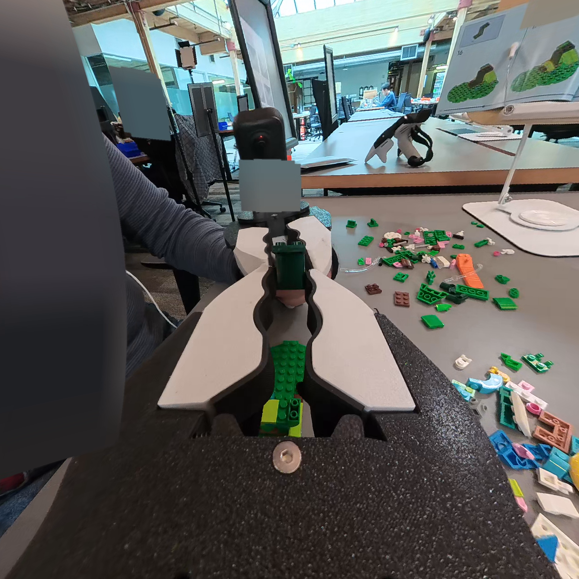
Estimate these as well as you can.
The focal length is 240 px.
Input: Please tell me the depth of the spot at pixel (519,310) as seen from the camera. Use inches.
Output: 10.3 inches or so.
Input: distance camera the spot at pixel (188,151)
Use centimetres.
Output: Around 214.3 centimetres.
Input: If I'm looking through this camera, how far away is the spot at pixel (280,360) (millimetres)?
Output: Roughly 230 millimetres from the viewpoint.
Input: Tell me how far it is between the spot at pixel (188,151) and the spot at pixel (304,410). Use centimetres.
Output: Close to 251.8 centimetres.
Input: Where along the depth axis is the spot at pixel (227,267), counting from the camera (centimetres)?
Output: The camera is 34.4 centimetres from the spot at pixel (227,267).
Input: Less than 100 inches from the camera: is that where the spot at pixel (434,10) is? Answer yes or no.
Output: no
